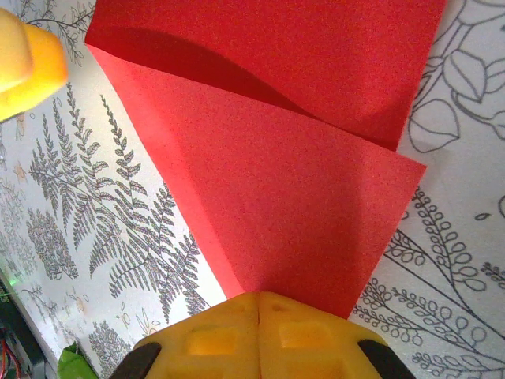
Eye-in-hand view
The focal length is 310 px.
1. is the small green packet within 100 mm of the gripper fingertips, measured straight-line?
Nope.
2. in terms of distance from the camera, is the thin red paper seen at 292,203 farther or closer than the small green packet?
Closer.
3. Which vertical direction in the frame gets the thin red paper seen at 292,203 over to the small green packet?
Down.
